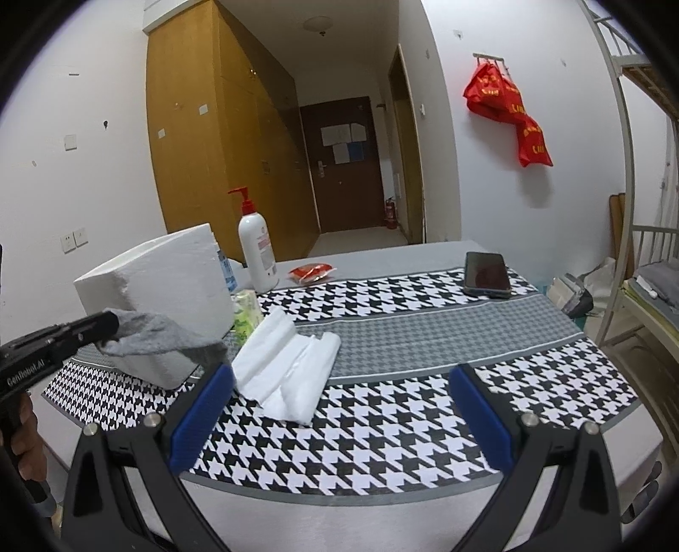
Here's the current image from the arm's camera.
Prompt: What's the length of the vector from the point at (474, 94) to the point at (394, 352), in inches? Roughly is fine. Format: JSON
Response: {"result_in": 52}

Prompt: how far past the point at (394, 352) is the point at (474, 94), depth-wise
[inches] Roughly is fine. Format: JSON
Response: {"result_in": 23}

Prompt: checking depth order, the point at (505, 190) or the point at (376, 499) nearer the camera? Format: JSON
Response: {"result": "point at (376, 499)"}

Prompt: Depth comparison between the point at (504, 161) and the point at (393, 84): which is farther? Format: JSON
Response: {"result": "point at (393, 84)"}

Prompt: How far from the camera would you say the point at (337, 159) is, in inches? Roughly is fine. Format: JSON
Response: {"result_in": 140}

